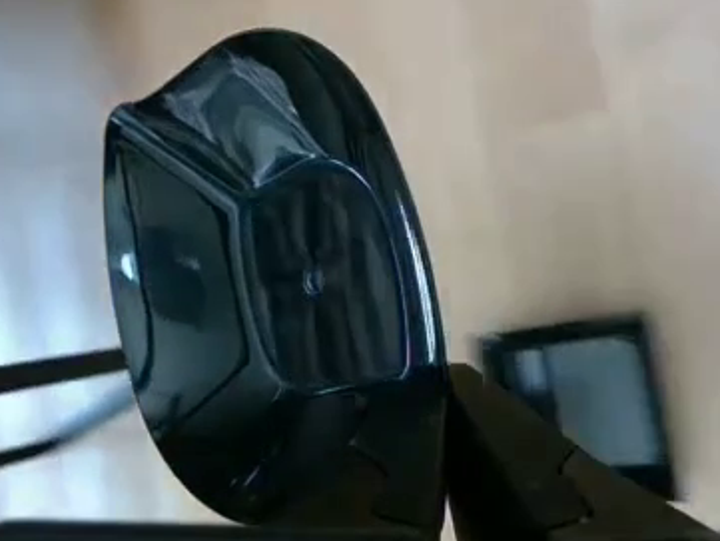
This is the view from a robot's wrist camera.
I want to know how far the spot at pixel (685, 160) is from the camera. 21.3 cm, roughly.
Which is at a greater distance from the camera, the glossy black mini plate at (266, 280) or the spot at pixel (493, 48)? I'd go with the spot at pixel (493, 48).
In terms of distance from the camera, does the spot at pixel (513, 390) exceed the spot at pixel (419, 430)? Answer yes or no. yes
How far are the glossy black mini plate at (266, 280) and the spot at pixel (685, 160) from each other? About 16.2 cm apart.
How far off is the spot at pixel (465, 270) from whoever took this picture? It's about 25.8 cm away.
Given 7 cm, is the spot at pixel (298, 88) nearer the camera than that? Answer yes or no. no
